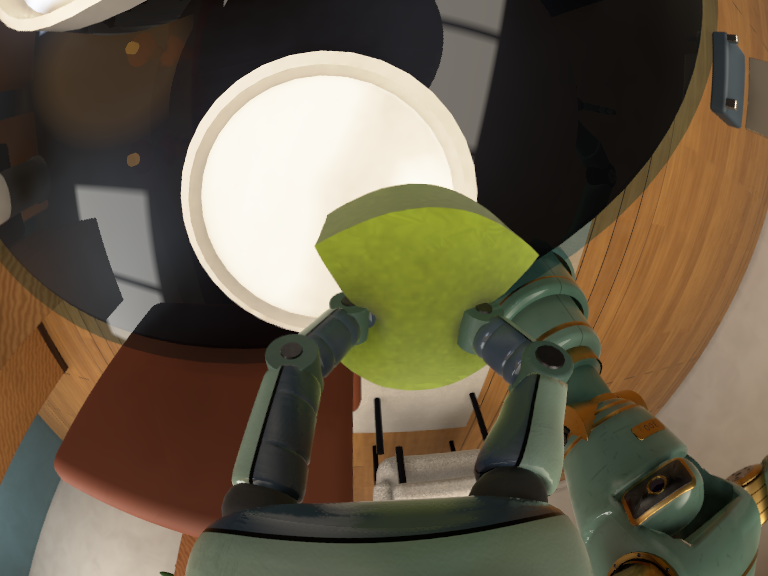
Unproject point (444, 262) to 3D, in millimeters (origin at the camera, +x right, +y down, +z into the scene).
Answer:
(14, -6, 68)

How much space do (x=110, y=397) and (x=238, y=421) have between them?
0.717 ft

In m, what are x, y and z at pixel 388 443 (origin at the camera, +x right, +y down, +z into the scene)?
(0.029, 1.017, 1.825)

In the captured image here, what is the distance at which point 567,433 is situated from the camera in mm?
337

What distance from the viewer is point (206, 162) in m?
0.195

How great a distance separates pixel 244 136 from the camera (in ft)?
0.631

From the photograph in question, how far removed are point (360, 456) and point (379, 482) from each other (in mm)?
871

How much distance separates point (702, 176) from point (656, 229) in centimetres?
49.9

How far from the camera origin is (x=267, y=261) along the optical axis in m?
0.253

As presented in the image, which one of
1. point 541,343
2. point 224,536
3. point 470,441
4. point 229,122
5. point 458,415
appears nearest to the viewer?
point 224,536

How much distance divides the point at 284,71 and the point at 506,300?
0.479 meters

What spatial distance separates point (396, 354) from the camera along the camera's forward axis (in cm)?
8.1

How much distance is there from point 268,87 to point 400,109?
0.311ft

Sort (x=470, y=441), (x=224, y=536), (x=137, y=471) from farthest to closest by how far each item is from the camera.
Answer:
(x=470, y=441)
(x=137, y=471)
(x=224, y=536)

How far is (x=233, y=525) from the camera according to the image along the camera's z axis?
2.5 centimetres

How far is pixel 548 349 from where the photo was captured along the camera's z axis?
61 mm

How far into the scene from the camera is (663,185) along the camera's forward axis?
0.974 metres

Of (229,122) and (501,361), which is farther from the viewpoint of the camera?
(229,122)

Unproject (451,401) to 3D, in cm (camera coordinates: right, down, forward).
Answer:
(37.3, 62.7, 158.5)

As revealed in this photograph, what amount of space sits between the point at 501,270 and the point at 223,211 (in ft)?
0.747

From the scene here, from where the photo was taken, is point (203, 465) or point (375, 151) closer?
point (375, 151)

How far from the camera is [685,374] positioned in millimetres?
1976

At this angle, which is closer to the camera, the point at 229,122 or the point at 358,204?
the point at 358,204
